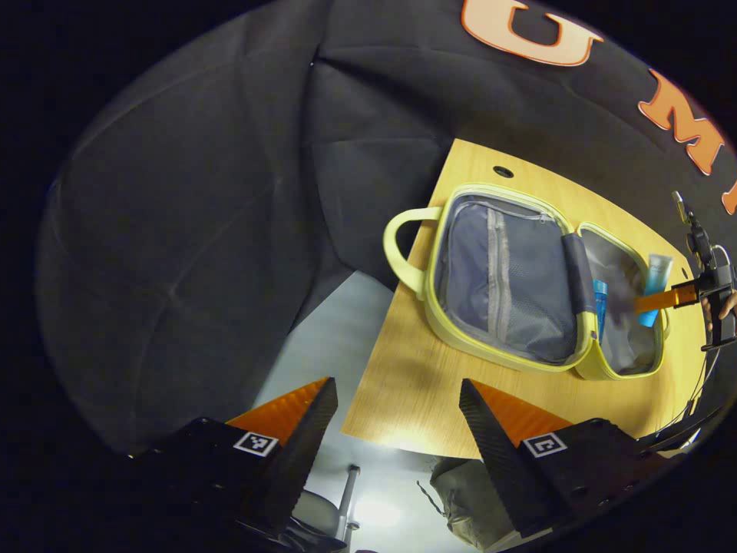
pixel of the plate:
Not in the image.
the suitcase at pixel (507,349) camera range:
9 inches.
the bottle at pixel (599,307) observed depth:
10 inches.
